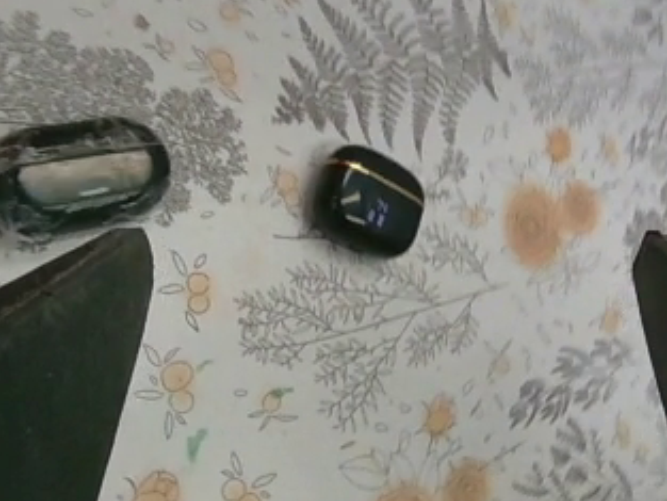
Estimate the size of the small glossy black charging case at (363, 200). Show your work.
True size ≈ 5.3 cm
Edges: (318, 178), (419, 228)
Size in pixels = √((419 − 318)² + (228 − 178)²) = 113 px
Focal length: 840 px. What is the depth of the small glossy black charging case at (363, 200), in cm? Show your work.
Distance = focal length × true size / size in pixels = 840 × 5.3 / 113 = 39.4 cm
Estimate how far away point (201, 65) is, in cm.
35.7
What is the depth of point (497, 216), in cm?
44.4
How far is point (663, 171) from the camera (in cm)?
54.2
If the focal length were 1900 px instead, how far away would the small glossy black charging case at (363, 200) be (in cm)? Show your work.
Distance = focal length × true size / size in pixels = 1900 × 5.3 / 113 = 89.1 cm
